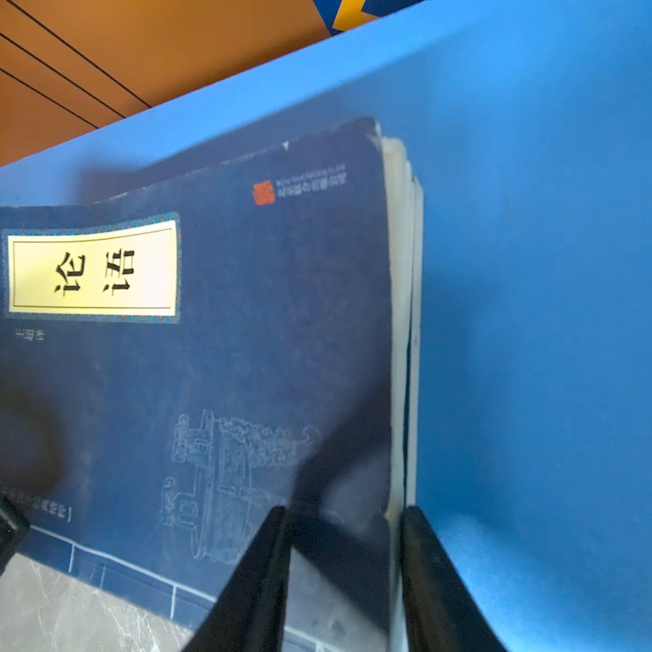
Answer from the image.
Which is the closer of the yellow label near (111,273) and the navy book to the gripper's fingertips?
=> navy book
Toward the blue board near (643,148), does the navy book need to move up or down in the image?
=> up
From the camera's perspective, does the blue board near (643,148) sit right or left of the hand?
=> right
